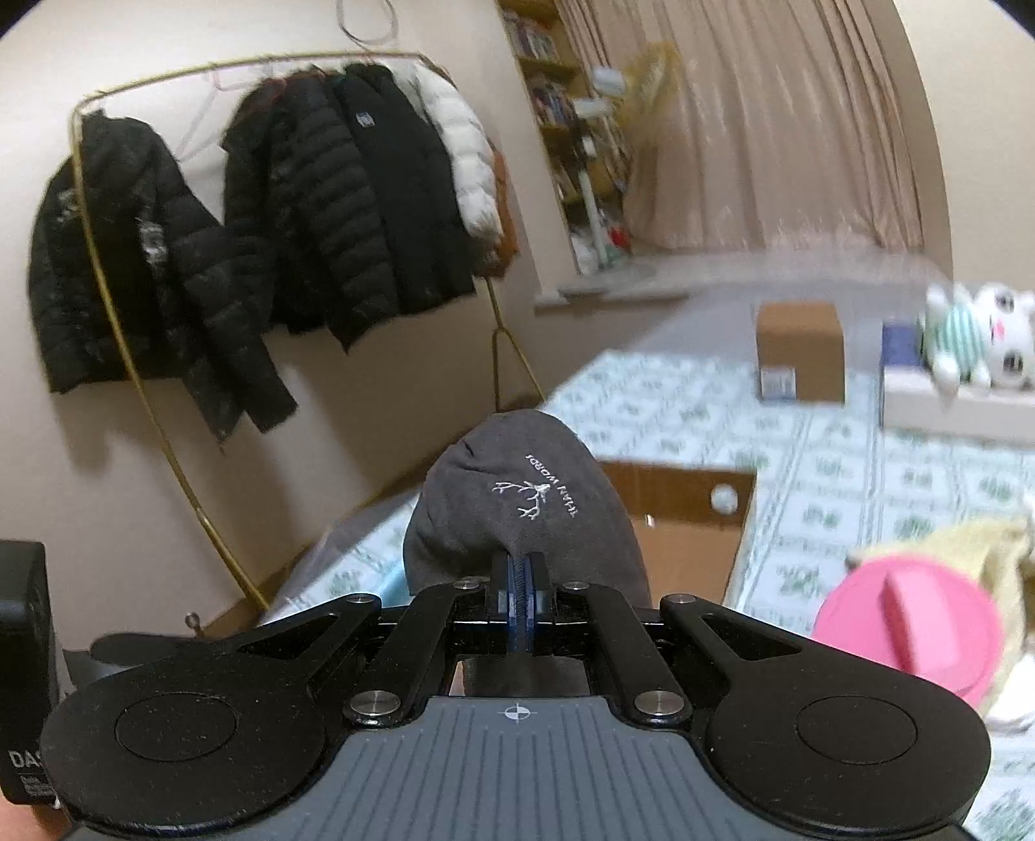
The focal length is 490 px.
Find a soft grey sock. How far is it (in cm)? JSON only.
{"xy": [517, 505], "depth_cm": 15.7}
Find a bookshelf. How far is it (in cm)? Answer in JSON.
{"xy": [544, 91], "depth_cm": 182.1}
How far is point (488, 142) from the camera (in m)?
1.038
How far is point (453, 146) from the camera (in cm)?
98.1
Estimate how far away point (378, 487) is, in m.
1.576
